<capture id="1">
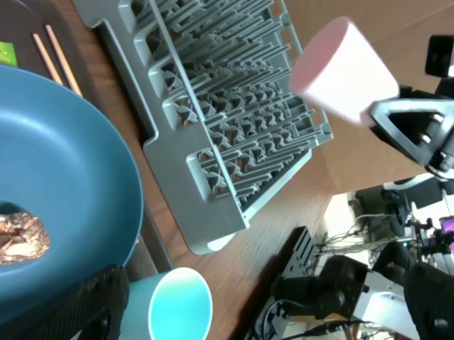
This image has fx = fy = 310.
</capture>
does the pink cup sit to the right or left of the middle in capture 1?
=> right
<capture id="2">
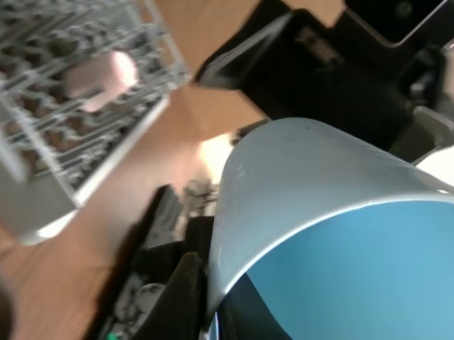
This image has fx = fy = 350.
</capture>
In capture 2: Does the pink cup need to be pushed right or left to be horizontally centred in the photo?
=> right
